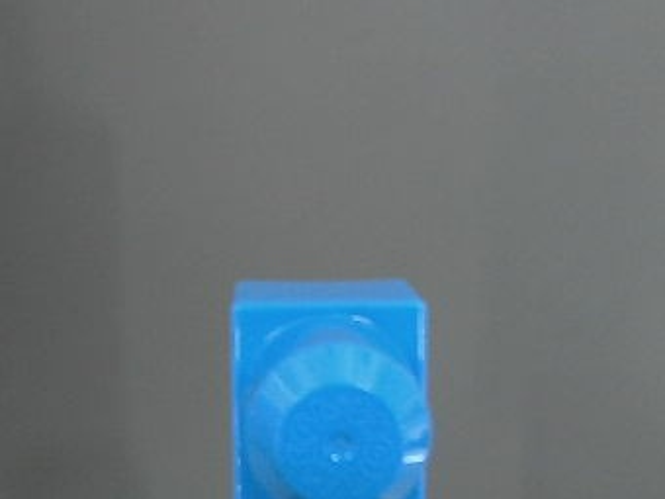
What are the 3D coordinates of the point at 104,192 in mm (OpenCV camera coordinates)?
(-62, -15, 245)

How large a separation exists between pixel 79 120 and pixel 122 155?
1.5 cm

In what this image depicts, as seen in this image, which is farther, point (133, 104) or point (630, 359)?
point (630, 359)

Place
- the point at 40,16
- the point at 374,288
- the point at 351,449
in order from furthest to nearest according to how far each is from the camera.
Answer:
the point at 40,16, the point at 374,288, the point at 351,449

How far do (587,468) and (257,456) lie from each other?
7.17 inches

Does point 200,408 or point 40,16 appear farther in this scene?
point 200,408

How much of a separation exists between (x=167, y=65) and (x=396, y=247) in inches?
3.26

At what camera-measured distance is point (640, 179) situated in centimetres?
27.6

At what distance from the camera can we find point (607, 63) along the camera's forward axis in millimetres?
269

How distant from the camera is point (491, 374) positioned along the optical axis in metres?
0.28

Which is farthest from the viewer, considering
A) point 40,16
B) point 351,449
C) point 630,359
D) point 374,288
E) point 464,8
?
point 630,359

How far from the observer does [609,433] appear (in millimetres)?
286

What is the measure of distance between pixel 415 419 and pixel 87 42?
0.511 feet

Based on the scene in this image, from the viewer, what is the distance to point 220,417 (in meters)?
0.26

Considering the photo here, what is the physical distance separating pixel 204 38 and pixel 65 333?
90 millimetres

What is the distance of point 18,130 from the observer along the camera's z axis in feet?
0.78

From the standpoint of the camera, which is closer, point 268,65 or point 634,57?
point 268,65

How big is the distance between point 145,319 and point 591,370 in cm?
13.4

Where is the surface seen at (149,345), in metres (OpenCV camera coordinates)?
(-0.051, 0.027, 0.254)

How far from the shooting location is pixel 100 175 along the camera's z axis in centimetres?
24.4

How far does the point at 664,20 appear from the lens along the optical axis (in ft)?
0.89

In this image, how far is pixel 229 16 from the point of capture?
246mm

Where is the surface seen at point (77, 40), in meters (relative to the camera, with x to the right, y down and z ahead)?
(-0.069, -0.056, 0.238)
